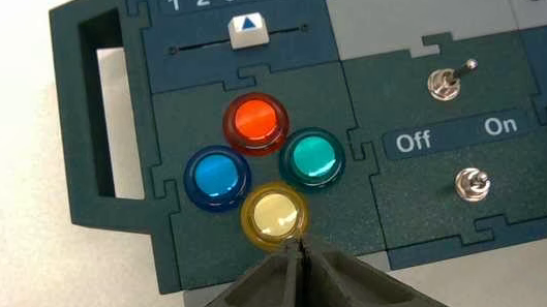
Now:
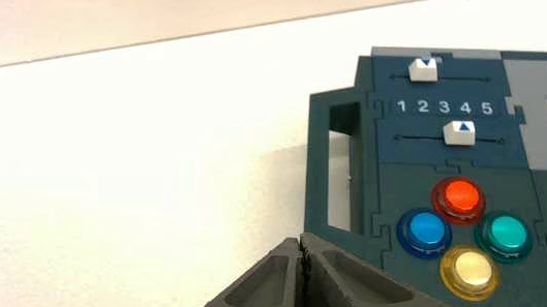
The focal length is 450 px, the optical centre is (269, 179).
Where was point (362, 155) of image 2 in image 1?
[130, 88]
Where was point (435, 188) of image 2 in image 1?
[226, 114]
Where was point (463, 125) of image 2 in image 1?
[247, 21]
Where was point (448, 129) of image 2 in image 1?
[231, 29]
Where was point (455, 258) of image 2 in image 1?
[255, 203]
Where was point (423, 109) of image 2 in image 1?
[202, 1]
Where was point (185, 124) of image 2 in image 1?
out of view
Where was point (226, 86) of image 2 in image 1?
out of view
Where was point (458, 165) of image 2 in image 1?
[253, 75]
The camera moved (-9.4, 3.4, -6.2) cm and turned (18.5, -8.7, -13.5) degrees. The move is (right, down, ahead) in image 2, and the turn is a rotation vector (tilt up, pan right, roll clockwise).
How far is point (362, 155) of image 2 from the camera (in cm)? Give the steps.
In image 1: (130, 88)
Lens distortion: small
Corrected for the turn = (130, 88) rotated by (-18.5, 8.7, 13.5) degrees = (211, 214)
Shift in x = 211 - 362 = -151 px
Pixels from centre = 211 - 269 = -58 px
Depth = (focal length × move right - pixels from centre × move ahead) / shift = (450 × (-9.4) - (-58) × (-6.2)) / (-151) = (-4230 - 359.6) / (-151) = -4589.6 / (-151) = 30.4 cm
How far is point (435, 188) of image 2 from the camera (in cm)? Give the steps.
In image 1: (226, 114)
Lens distortion: small
Corrected for the turn = (226, 114) rotated by (-18.5, 8.7, 13.5) degrees = (294, 259)
Shift in x = 294 - 435 = -141 px
Pixels from centre = 294 - 269 = 25 px
Depth = (focal length × move right - pixels from centre × move ahead) / shift = (450 × (-9.4) - 25 × (-6.2)) / (-141) = (-4230 - (-155)) / (-141) = -4075 / (-141) = 28.9 cm
